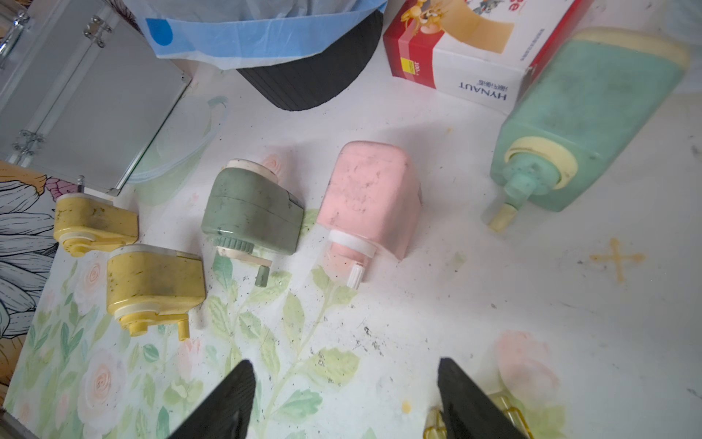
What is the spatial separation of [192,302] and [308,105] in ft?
0.849

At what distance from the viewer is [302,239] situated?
0.265m

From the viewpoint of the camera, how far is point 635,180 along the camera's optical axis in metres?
0.167

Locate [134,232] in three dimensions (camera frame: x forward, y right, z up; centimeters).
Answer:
(38.3, -32.9, -0.5)

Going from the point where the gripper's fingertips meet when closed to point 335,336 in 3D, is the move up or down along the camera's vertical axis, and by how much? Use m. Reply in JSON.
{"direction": "down", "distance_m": 0.041}

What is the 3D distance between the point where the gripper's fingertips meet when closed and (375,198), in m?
0.093

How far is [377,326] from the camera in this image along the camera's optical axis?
0.701ft

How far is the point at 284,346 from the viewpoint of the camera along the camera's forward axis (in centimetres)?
24.5

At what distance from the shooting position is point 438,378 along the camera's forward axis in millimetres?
96

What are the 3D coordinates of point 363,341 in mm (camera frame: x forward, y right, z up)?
(215, 17, -91)

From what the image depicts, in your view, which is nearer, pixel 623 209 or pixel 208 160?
pixel 623 209

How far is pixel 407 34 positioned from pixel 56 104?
1.602 feet

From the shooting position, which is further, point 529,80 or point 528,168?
point 529,80

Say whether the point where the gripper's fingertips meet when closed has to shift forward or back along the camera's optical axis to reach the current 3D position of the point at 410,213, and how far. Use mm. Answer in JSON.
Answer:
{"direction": "forward", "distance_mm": 92}

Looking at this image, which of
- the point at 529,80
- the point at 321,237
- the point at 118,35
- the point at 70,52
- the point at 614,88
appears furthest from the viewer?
the point at 118,35

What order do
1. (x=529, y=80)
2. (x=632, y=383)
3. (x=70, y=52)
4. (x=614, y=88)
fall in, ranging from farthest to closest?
(x=70, y=52) > (x=529, y=80) > (x=632, y=383) > (x=614, y=88)

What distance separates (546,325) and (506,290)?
0.097ft

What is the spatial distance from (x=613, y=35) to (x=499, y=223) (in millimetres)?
105

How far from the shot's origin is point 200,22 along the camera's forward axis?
0.660 ft

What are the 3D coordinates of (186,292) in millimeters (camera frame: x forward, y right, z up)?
(281, -181, -67)

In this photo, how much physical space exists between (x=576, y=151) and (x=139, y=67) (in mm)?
563

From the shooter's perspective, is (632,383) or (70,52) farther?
(70,52)

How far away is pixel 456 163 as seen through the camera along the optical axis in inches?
8.59

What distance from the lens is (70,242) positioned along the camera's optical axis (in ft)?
1.067

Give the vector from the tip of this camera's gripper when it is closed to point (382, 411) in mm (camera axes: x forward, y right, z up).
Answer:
(102, 30, -85)

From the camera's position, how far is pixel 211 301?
0.298 m

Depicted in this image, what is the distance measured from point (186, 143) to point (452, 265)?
428mm
